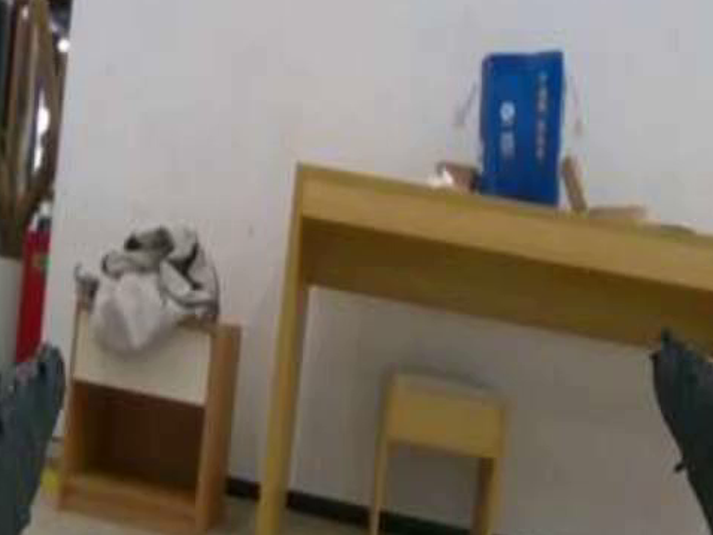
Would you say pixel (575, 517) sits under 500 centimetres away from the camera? Yes
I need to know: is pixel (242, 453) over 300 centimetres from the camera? No
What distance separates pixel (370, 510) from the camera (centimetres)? About 203.7 centimetres
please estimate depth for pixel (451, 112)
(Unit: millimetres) About 2329 millimetres
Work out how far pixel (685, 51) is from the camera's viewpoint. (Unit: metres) About 2.279 metres
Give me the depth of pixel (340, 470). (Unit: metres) About 2.282 metres
